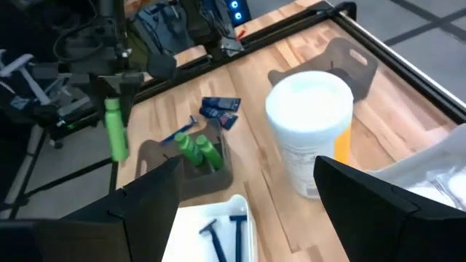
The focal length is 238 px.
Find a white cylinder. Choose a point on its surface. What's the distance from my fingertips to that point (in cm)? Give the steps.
Where the fingertips would meet: pixel (255, 170), depth ≈ 10.9 cm
White cylinder: pixel (311, 131), depth ≈ 27.0 cm
Ahead = object depth − fingertip depth = 27.0 − 10.9 = 16.1 cm
Right of the fingertips ≈ 8.0 cm
Down from the fingertips ≈ -1.7 cm
Distance = √(ahead² + right² + down²) = √(16.1² + 8.0² + (-1.7)²) = 18.1 cm
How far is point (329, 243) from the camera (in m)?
0.381
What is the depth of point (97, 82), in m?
0.329
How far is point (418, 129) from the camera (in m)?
0.439
